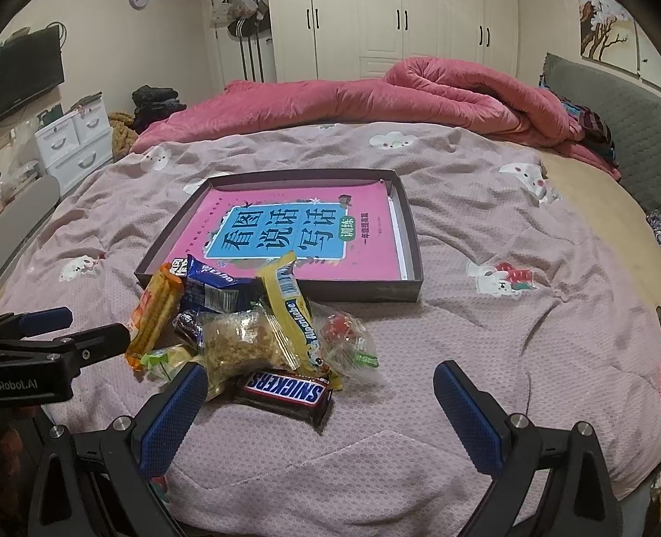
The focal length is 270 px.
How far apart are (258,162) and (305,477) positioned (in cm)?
48.6

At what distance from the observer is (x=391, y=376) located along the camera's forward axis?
19.1 cm

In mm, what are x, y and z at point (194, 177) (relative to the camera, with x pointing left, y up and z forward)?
(258, 177, 455)

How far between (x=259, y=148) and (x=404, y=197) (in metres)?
0.349

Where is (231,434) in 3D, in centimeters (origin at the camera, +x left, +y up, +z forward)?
(7.1, -12.0, 16.2)

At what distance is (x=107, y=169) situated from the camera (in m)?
0.479

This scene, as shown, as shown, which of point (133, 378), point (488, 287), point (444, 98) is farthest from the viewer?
point (444, 98)

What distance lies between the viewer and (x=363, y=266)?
28.0 cm

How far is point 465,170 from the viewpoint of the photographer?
0.419 metres

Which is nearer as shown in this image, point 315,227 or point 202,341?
point 202,341

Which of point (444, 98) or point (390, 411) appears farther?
point (444, 98)

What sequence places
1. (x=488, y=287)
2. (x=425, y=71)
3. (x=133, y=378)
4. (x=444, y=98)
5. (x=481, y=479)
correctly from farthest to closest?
(x=425, y=71)
(x=444, y=98)
(x=488, y=287)
(x=133, y=378)
(x=481, y=479)

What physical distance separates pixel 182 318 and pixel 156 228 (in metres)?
0.241

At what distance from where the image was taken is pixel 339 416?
0.556 feet

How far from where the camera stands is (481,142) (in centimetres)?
53.2

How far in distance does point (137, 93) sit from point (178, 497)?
2.555m

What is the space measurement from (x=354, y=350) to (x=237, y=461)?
117 millimetres

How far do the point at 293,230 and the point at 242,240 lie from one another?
2.51 inches

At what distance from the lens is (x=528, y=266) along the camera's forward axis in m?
0.274

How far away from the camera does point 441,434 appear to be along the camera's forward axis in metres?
0.153

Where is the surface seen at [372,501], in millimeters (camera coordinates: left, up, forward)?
(-29, -147, 125)

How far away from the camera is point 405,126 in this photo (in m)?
0.531

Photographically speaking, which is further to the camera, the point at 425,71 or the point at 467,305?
the point at 425,71
